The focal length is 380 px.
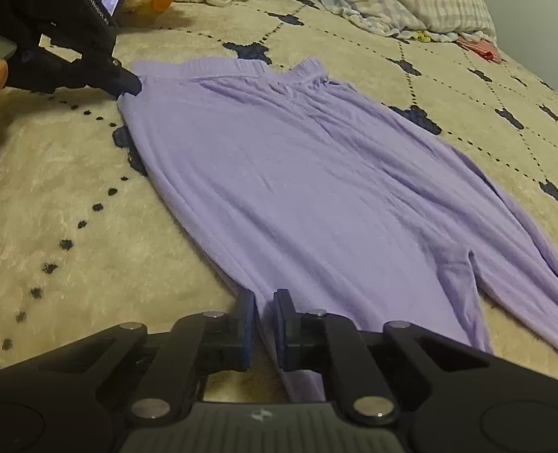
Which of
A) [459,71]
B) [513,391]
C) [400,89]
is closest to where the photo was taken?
[513,391]

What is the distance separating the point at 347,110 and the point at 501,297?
211 millimetres

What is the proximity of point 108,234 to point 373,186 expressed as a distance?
0.176 m

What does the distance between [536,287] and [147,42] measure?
1.432 ft

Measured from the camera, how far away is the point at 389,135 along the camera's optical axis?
12.77 inches

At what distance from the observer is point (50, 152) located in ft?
0.686

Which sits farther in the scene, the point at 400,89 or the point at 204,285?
the point at 400,89

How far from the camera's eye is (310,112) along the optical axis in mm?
311

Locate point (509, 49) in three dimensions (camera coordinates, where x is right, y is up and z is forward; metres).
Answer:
(1.140, 0.840, 1.443)

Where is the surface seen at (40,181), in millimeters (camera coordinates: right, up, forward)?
(-140, 25, 190)

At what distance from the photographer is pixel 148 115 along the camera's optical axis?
254 mm

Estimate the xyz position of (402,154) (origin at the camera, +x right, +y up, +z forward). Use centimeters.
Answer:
(10.2, 5.9, 29.8)

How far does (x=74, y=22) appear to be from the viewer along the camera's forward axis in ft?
0.621

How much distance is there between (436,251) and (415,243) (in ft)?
0.049

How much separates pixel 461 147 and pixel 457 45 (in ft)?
2.343

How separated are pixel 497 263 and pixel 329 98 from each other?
21.2 centimetres

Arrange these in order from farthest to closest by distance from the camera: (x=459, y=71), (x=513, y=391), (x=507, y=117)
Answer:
(x=459, y=71) > (x=507, y=117) > (x=513, y=391)

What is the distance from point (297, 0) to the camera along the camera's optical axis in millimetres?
715

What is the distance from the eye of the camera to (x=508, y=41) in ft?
4.709

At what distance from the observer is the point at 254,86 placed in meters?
0.316

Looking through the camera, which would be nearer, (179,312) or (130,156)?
(179,312)

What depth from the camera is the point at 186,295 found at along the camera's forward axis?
170 millimetres

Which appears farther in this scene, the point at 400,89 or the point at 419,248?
the point at 400,89
